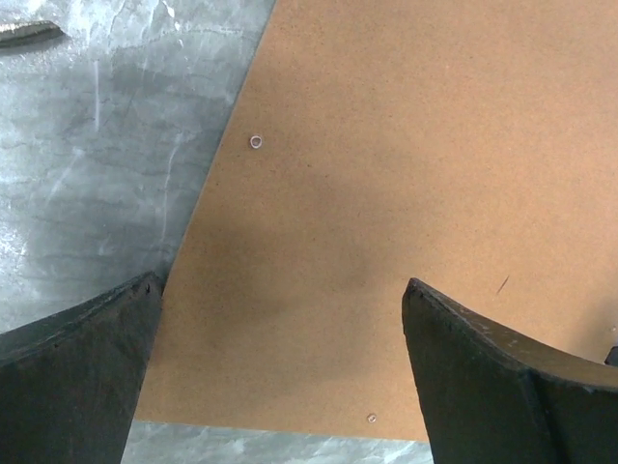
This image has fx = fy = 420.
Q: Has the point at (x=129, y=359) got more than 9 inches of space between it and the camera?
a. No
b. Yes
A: a.
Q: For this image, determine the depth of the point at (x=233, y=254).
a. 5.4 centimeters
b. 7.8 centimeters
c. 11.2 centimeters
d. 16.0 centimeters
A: d.
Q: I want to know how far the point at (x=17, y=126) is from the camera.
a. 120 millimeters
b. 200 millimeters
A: a.
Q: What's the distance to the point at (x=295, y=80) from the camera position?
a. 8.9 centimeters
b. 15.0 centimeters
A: b.
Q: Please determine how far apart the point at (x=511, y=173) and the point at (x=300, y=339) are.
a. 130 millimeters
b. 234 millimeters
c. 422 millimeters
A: a.
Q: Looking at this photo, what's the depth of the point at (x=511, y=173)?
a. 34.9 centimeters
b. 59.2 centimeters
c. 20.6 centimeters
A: c.
